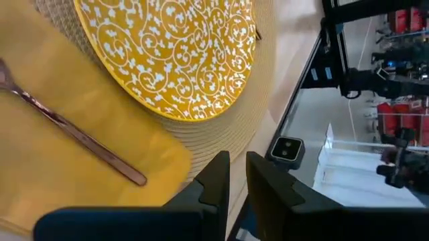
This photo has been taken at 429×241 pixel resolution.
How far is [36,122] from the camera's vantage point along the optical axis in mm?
139

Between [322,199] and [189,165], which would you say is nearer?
[322,199]

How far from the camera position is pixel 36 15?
0.445 feet

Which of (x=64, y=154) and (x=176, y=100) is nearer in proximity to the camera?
(x=64, y=154)

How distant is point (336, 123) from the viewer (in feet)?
12.618

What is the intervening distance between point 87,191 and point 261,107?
0.854 feet

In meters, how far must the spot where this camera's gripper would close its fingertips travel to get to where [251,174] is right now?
0.019

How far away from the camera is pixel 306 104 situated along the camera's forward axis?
284.0 centimetres

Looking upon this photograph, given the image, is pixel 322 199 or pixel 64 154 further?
pixel 64 154

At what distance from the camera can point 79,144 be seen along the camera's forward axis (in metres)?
0.157

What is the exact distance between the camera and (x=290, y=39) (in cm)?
43.2

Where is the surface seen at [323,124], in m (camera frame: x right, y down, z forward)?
(1.679, 0.035, 3.382)

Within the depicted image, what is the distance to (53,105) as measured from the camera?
0.142 meters

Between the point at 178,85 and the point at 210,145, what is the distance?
90mm

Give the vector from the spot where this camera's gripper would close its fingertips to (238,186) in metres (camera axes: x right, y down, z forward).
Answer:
(0.023, 0.076, 0.209)

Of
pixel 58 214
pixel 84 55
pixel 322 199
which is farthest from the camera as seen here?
pixel 84 55

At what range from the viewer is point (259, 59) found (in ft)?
1.102

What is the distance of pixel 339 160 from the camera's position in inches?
133.72

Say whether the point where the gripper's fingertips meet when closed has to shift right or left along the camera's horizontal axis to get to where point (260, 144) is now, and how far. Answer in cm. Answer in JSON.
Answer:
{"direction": "right", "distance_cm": 6.2}

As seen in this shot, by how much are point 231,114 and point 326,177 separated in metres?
3.403

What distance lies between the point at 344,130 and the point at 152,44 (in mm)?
4671

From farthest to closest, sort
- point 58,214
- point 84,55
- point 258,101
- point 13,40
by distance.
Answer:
point 258,101 → point 84,55 → point 13,40 → point 58,214

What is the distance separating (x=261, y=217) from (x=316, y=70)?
29.96 inches

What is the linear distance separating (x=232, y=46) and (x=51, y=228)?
0.880 ft

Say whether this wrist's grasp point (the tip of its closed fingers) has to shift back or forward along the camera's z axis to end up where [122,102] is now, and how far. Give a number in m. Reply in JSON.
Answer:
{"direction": "forward", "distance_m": 0.064}

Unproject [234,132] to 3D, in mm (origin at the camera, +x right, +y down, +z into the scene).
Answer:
(25, 13, 301)

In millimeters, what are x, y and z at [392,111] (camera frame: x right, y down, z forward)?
(3270, -208, 3995)
